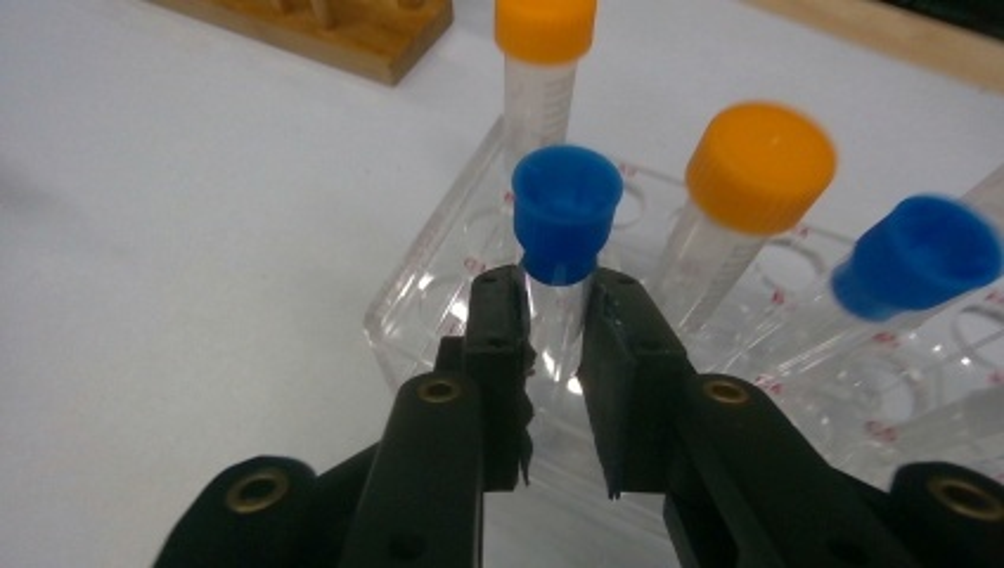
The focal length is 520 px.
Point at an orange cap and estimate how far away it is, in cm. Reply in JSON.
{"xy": [761, 169], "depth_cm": 8.0}
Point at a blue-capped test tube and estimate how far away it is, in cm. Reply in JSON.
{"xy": [567, 181], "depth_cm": 7.1}
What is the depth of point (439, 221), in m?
0.132
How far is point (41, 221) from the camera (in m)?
0.216
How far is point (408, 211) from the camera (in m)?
0.225
